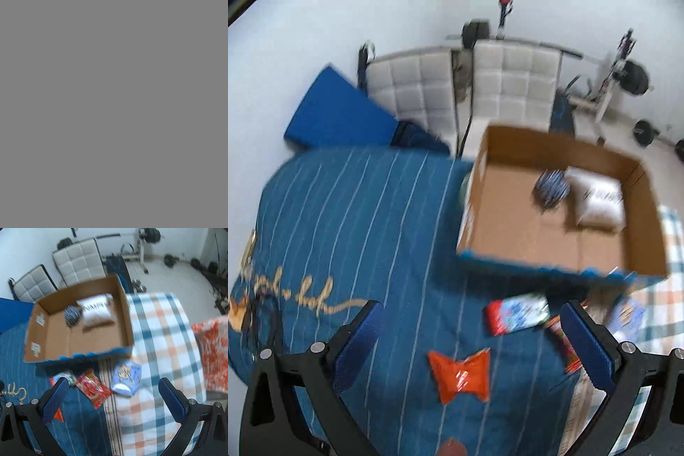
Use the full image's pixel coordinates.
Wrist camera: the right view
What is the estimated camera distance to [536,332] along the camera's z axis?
1.006 feet

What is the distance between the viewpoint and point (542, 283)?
339mm

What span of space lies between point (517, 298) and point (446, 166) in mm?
310

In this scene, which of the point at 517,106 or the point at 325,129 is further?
the point at 517,106

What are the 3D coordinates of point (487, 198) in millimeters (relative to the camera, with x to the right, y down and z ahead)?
(61, -56, 414)

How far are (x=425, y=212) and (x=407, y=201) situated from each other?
47 millimetres

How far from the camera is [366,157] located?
0.481 metres

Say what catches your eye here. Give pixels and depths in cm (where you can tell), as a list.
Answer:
- red-blue packet [517, 314]: 30.4 cm
- white pillow [598, 203]: 32.3 cm
- blue-white yarn ball [552, 187]: 36.4 cm
- blue striped bedcover [358, 224]: 40.5 cm
- orange packet [461, 375]: 28.3 cm
- open cardboard box [480, 196]

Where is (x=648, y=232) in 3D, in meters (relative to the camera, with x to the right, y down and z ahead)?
(0.364, 0.003, 0.289)

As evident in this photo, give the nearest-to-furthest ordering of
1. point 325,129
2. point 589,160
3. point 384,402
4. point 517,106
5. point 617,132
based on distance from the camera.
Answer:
point 384,402 → point 589,160 → point 325,129 → point 517,106 → point 617,132

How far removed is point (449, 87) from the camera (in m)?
0.751

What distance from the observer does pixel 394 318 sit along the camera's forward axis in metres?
0.331

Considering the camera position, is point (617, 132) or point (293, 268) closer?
point (293, 268)

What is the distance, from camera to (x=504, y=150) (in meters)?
0.388

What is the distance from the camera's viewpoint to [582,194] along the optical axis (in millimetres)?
352

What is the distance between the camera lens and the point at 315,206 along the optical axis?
423mm

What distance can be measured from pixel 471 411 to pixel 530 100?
3.780 ft

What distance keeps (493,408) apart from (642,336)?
325mm
